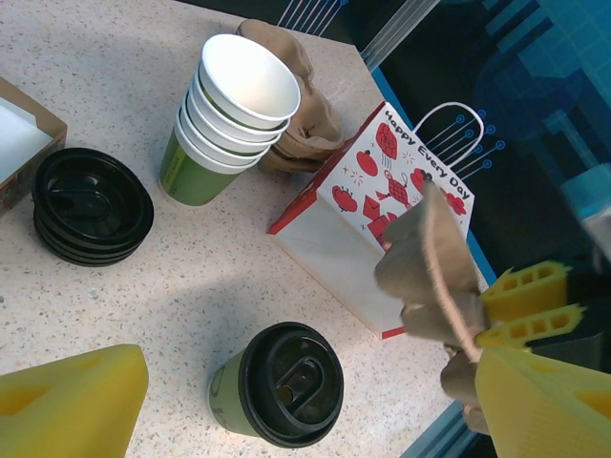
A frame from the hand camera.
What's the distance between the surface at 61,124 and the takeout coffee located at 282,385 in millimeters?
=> 286
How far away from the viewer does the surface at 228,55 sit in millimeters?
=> 314
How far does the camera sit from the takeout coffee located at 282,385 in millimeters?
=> 261
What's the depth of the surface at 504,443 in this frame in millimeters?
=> 82
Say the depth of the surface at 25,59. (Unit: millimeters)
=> 386
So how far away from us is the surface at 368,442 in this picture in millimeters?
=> 415
